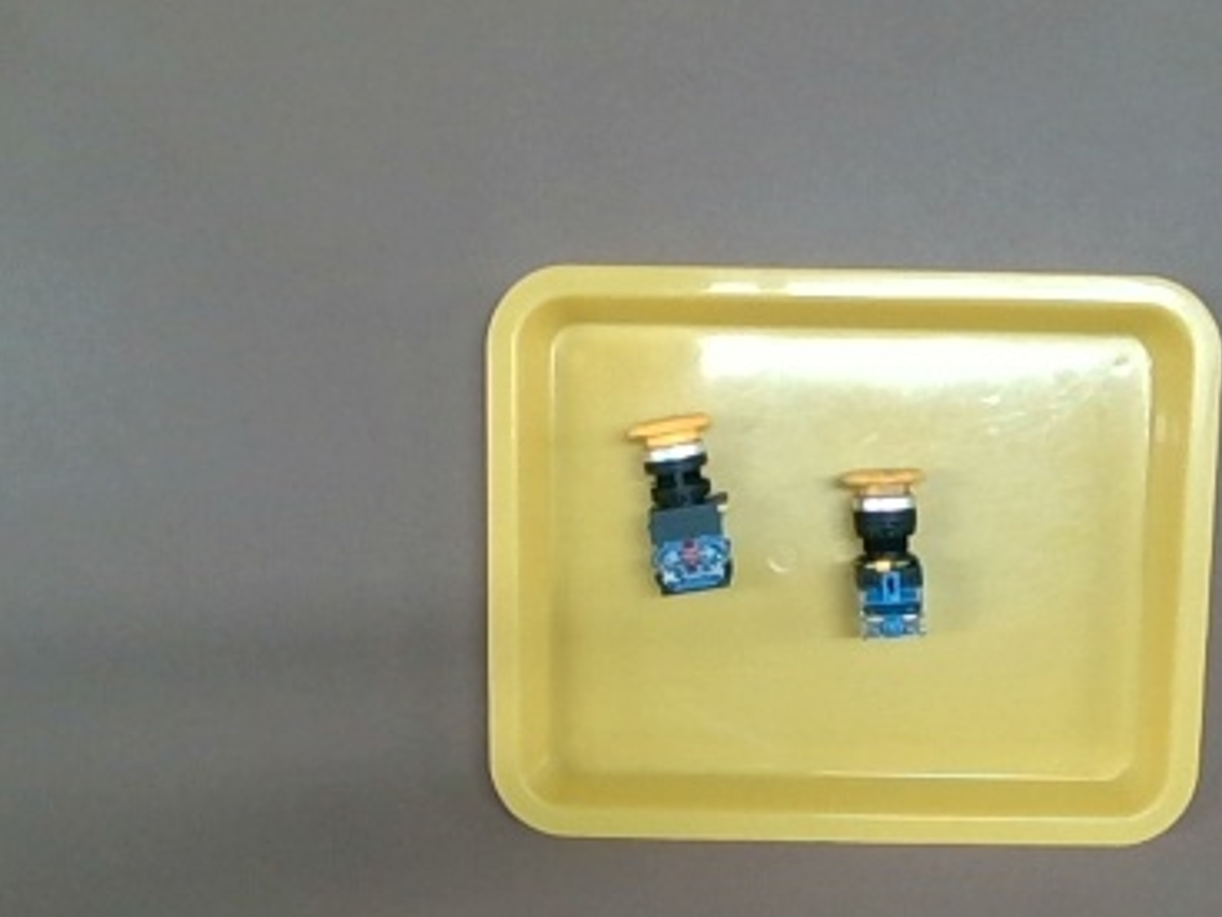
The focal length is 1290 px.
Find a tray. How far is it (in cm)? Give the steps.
Location: (1041, 712)
Endpoints: (489, 550), (1210, 562)
Apparent size = √((1210 - 489)² + (562 - 550)²) = 721 px
True size ≈ 33.2 cm
Depth = focal length × true size / apparent size = 1290 × 33.2 / 721 = 59.4 cm
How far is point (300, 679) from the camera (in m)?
0.626
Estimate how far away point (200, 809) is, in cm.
63.4
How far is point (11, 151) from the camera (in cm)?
59.8
